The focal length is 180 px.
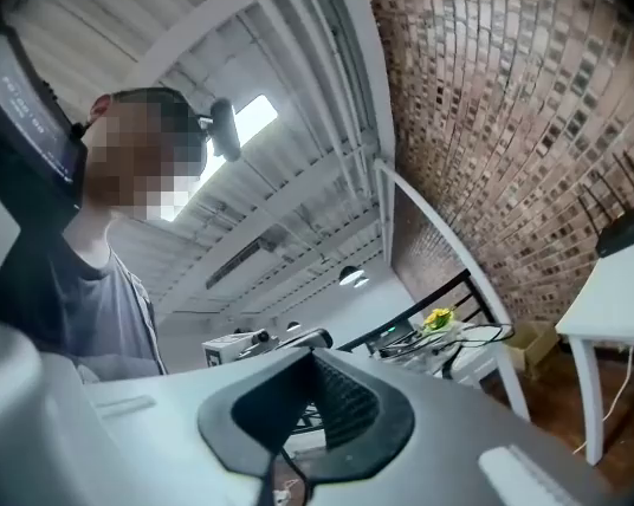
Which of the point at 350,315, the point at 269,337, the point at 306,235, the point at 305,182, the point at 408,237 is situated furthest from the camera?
the point at 350,315

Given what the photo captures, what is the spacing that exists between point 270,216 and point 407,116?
193.0 cm

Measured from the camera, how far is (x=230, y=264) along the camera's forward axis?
2958mm

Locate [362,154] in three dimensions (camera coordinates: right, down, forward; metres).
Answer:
(0.517, -1.122, 1.860)

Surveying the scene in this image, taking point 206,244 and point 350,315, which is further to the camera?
point 350,315

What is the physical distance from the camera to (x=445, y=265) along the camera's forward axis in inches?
85.40

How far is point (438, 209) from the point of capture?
164.5 centimetres

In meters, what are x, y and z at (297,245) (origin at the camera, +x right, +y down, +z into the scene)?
(-0.384, -0.154, 3.490)

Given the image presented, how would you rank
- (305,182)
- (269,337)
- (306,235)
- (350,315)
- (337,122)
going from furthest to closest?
(350,315) > (306,235) > (305,182) > (337,122) > (269,337)

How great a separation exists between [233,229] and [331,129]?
1.917 meters

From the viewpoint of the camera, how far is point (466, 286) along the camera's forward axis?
147.0 centimetres

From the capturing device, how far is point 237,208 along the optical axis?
2.256m

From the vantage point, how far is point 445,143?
102.3cm

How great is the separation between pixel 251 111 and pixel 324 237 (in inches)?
120.20

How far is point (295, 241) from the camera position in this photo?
3.359 meters

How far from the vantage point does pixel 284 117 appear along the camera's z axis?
1539mm

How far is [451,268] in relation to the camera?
205.5 centimetres

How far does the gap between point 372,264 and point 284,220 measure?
2824mm

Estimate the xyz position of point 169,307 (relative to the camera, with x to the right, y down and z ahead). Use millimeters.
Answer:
(-2897, 1057, 2793)

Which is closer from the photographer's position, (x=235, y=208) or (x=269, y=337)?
(x=269, y=337)

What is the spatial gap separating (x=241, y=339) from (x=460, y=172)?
1611 mm

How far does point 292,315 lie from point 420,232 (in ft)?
11.926
